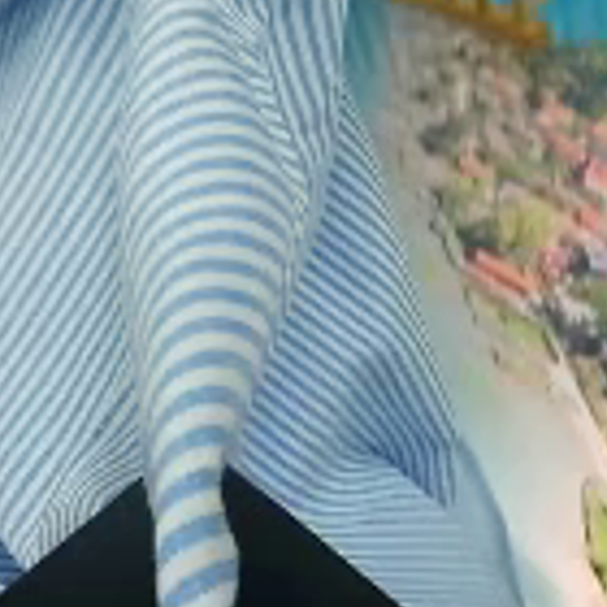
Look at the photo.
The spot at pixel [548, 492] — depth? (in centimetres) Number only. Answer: 49.2
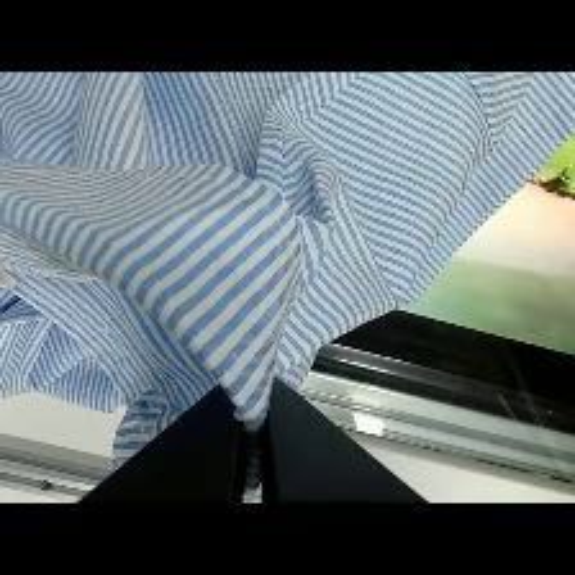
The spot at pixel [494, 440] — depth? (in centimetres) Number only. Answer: 44.7
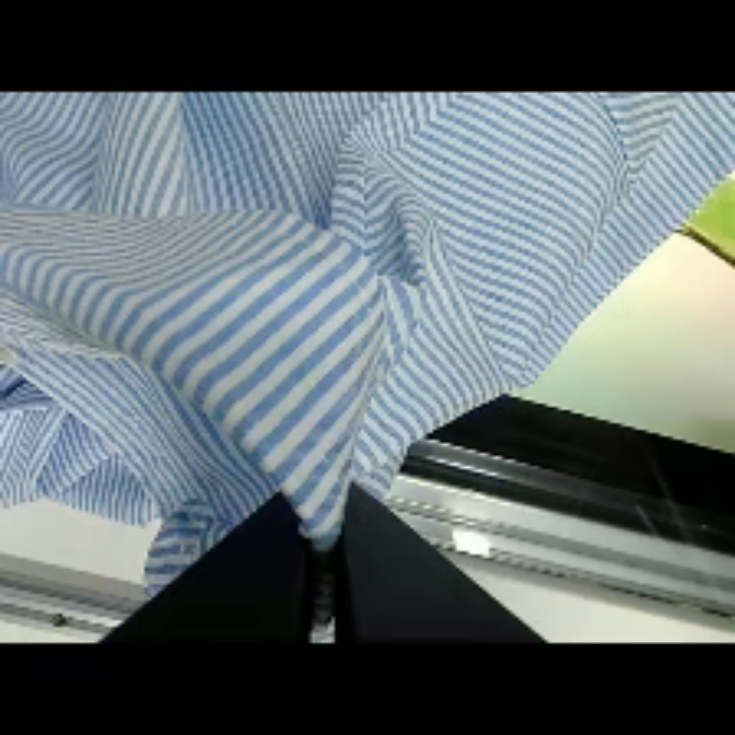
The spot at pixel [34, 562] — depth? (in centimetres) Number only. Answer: 46.8
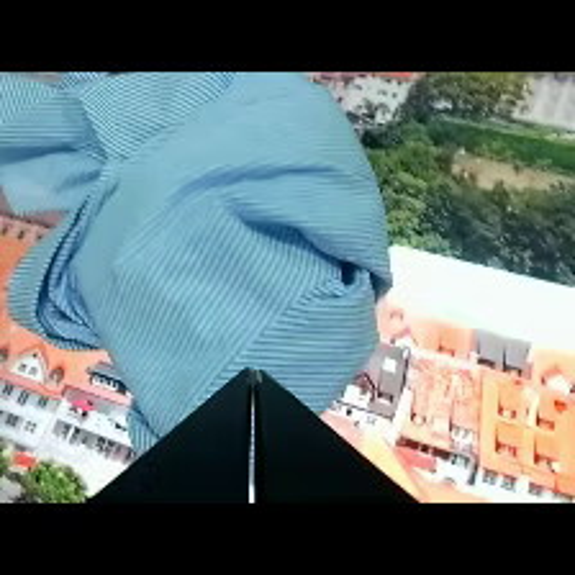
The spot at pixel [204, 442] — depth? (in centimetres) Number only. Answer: 12.5
